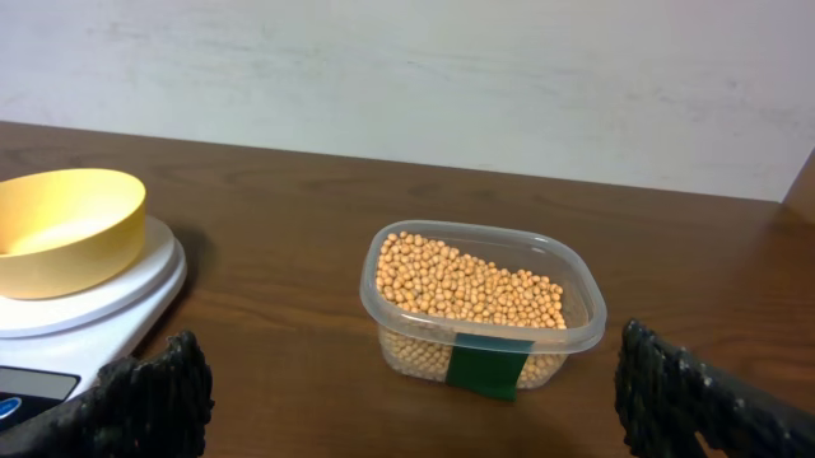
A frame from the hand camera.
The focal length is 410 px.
Input: Does the green tape strip sit on the left-hand side of the gripper in this picture?
[A] No
[B] Yes
Output: [A] No
Input: What lateral correction lines the TCP up with the scale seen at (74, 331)?
[A] right 219 mm
[B] left 219 mm
Output: [B] left 219 mm
Input: Still short of the pale yellow bowl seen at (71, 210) after the jaws advance 380 mm straight ahead?
[A] Yes
[B] No
Output: [B] No
Input: 300 mm forward along the gripper axis — would that still leave it short of the scale?
[A] No
[B] Yes
Output: [A] No
Input: What's the distance to the green tape strip from the camera position?
[A] 60 mm
[B] 127 mm
[C] 268 mm
Output: [C] 268 mm
